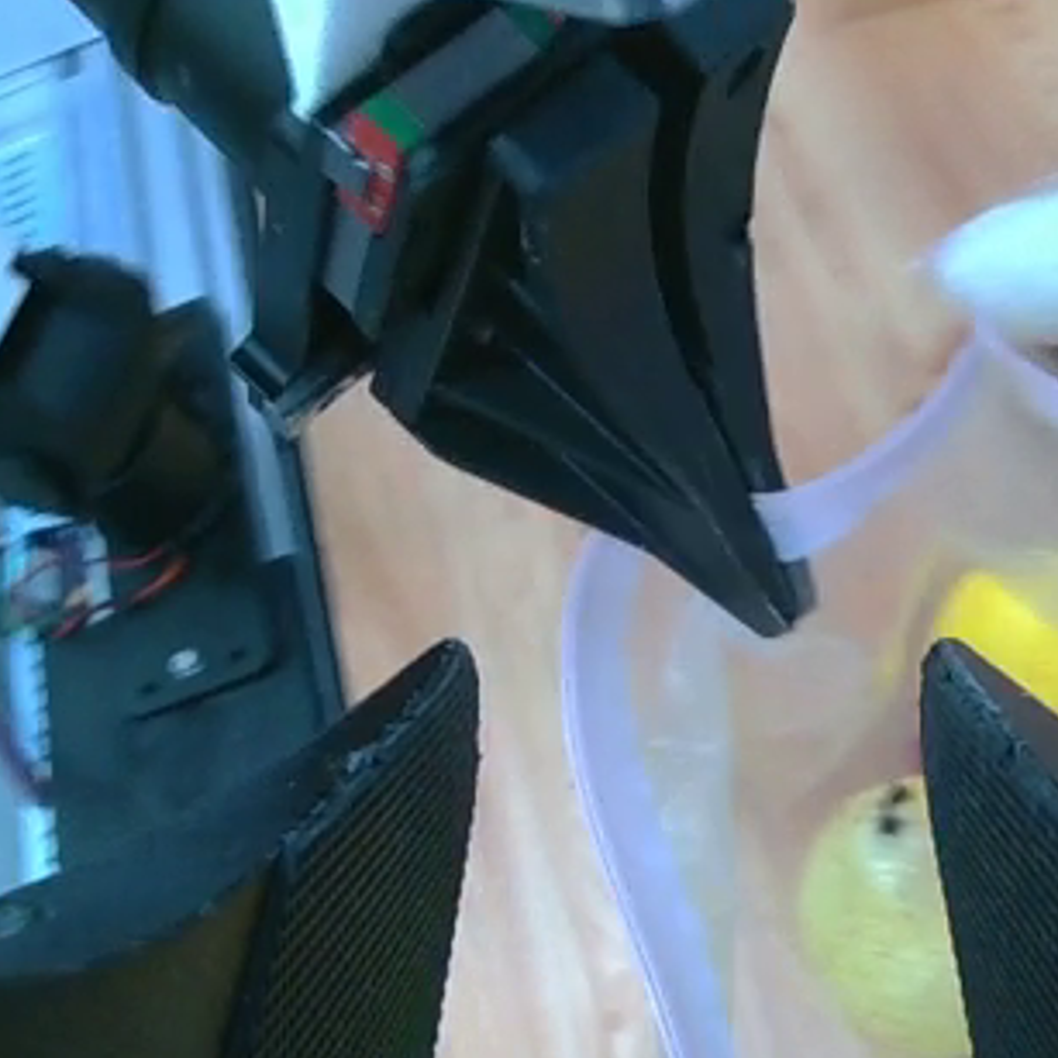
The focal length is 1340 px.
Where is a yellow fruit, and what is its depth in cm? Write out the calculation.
Pixel: (870, 897)
Edge pixels: (852, 800), (897, 1051)
Apparent size = √((897 − 852)² + (1051 − 800)²) = 255 px
Real size ≈ 6.8 cm
Distance from the camera = focal length × real size ÷ apparent size = 1340 × 6.8 ÷ 255 = 35.7 cm
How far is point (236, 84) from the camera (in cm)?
18.3
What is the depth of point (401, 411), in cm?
22.7
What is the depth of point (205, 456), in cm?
57.0
